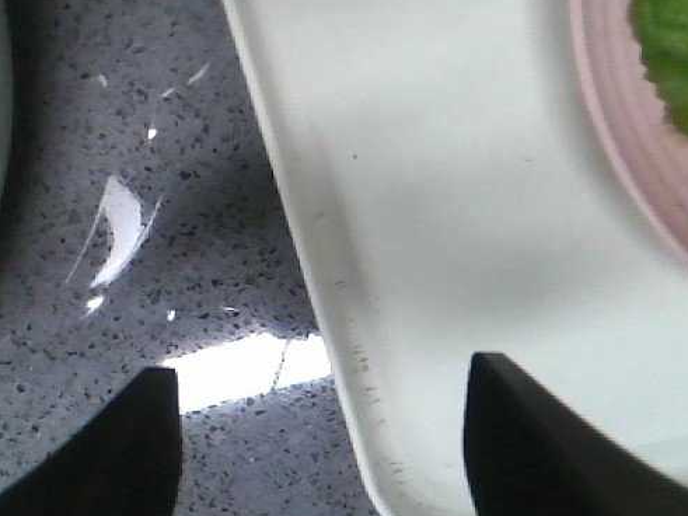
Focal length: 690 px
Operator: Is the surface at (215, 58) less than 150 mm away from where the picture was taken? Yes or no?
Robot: No.
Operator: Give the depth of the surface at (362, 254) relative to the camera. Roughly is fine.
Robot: ~208 mm.
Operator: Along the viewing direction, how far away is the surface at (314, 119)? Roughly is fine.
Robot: ~205 mm.
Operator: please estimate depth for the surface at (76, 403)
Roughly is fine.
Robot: ~224 mm.
